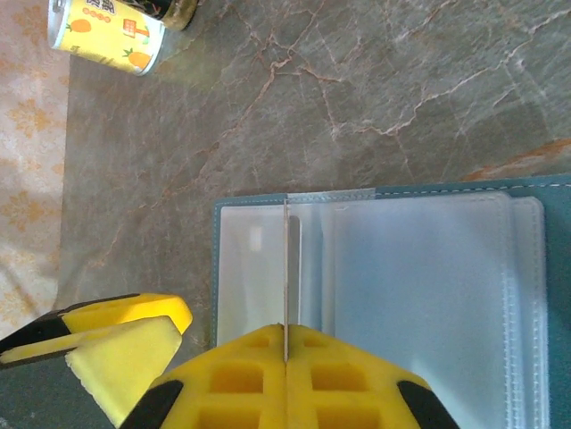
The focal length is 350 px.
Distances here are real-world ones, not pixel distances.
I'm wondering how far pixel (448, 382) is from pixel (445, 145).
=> 68mm or so.
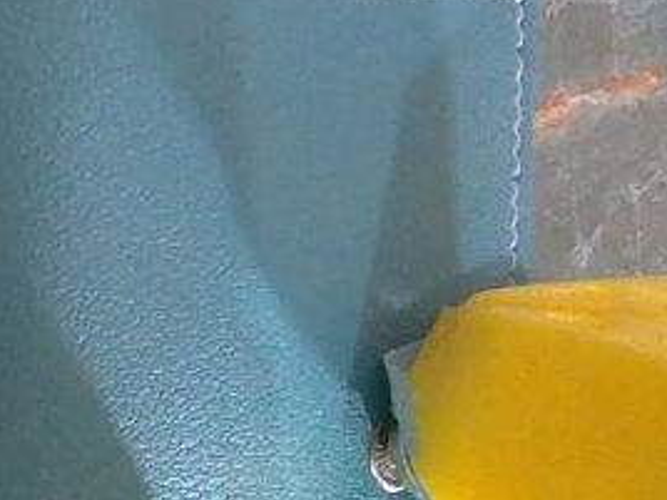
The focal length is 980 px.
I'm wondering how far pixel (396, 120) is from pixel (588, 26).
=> 78mm or so.
